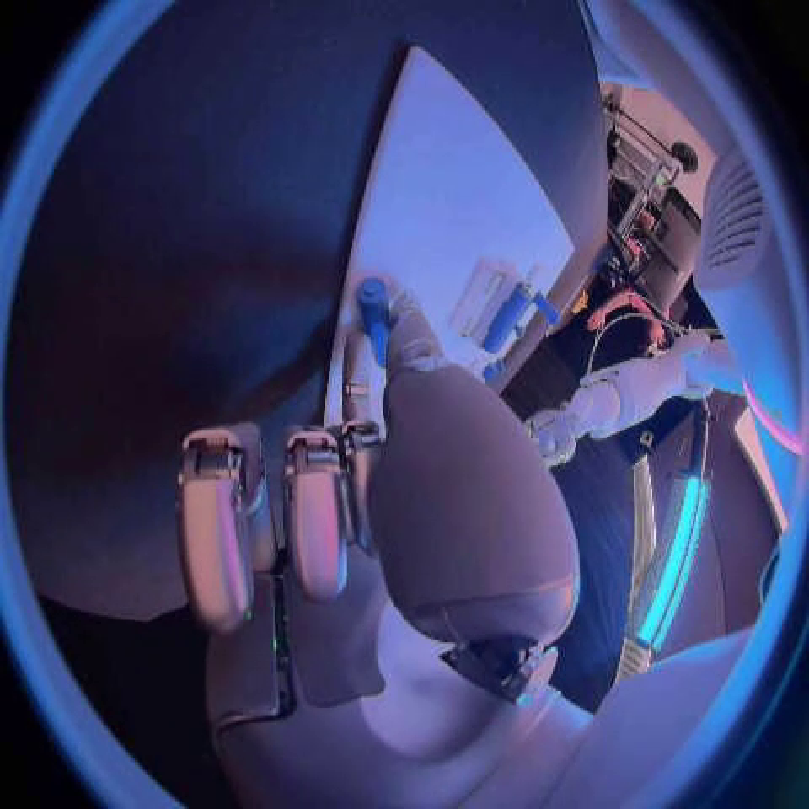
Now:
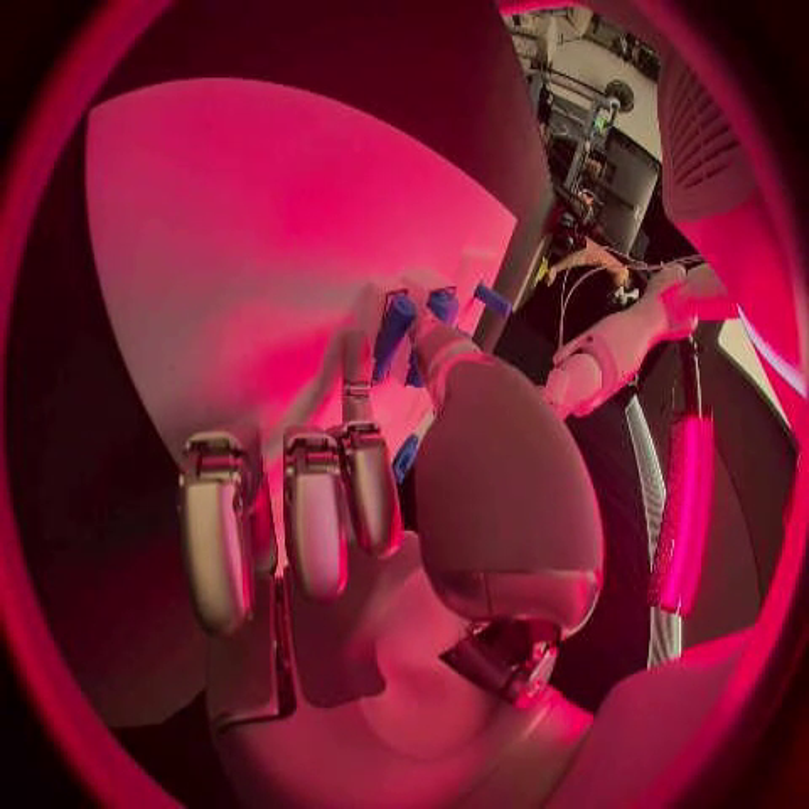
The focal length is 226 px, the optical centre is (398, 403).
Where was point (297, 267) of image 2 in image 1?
[460, 224]
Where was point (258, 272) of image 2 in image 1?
[444, 214]
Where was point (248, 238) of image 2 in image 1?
[448, 190]
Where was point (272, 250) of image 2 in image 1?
[454, 205]
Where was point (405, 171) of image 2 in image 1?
[524, 190]
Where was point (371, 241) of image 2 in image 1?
[495, 228]
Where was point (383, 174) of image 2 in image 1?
[514, 188]
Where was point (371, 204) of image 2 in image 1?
[503, 204]
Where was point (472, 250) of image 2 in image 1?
[541, 261]
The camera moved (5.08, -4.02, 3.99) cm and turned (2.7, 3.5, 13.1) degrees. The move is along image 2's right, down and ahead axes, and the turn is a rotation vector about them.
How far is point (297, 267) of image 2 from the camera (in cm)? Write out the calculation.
In image 1: (460, 224)
Lens distortion: too large to triangulate
Depth ~ 8.0 cm
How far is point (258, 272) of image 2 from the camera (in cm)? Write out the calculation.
In image 1: (444, 214)
Lens distortion: too large to triangulate
Depth ~ 6.8 cm
